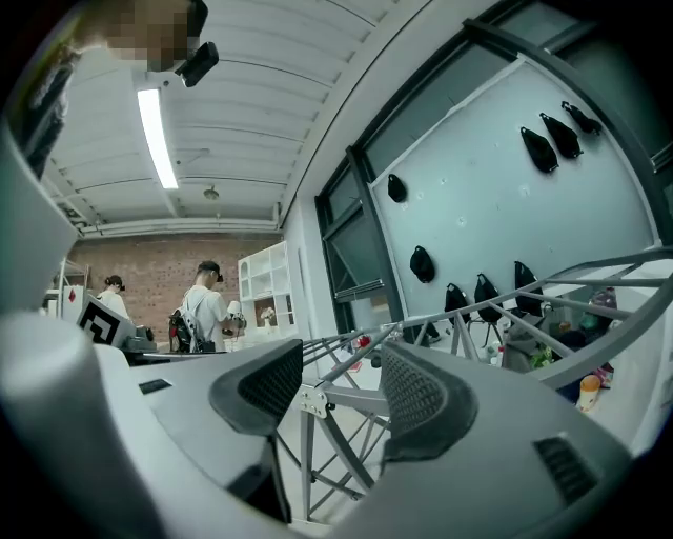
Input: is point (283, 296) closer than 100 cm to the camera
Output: No
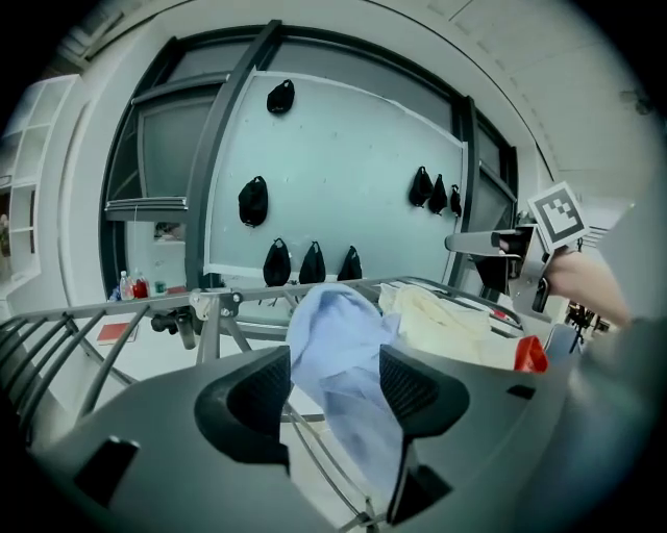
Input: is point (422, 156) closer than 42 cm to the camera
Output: No
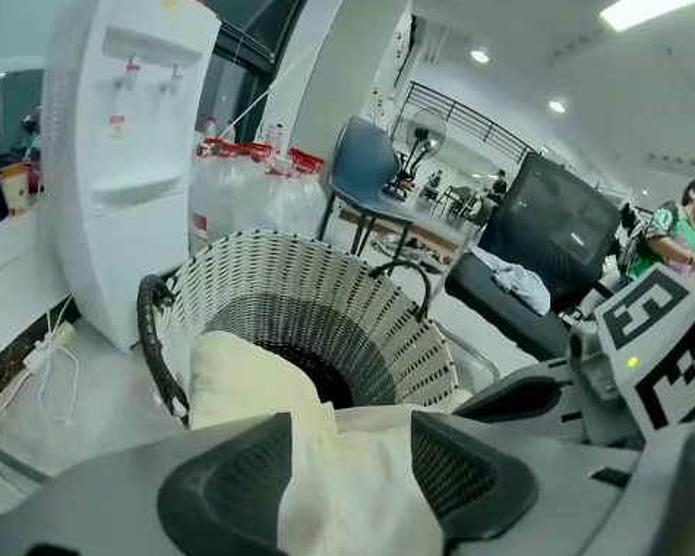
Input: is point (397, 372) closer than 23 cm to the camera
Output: No
